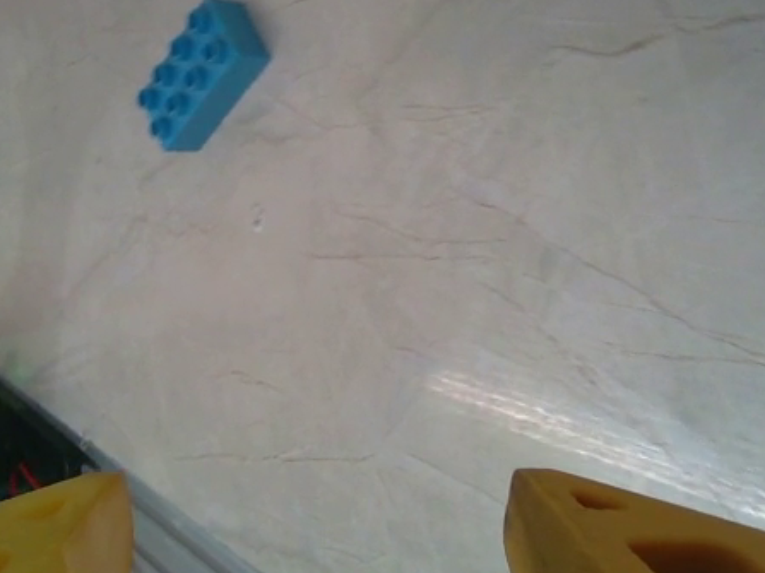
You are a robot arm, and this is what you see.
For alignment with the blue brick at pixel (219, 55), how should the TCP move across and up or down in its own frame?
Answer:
Go 1.4 inches to the left and 1.1 inches up.
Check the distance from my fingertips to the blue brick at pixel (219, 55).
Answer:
I'd put it at 8.1 inches.
